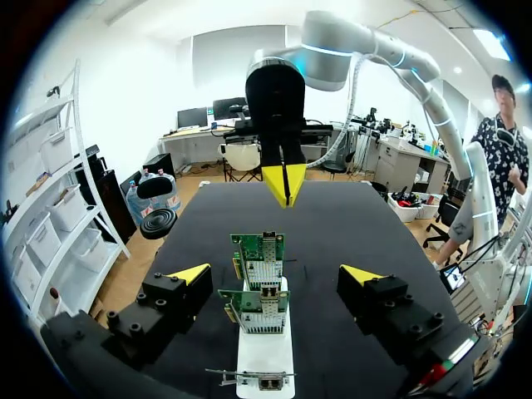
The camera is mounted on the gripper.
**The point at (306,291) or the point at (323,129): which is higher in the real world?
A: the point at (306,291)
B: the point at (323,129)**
B: the point at (323,129)

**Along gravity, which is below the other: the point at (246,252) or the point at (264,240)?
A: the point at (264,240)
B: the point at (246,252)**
B: the point at (246,252)

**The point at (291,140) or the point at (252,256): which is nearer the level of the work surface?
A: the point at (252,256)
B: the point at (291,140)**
A: the point at (252,256)

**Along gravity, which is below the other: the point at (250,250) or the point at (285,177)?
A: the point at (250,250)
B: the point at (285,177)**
A: the point at (250,250)

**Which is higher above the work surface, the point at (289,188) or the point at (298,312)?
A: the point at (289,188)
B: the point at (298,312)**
A: the point at (289,188)

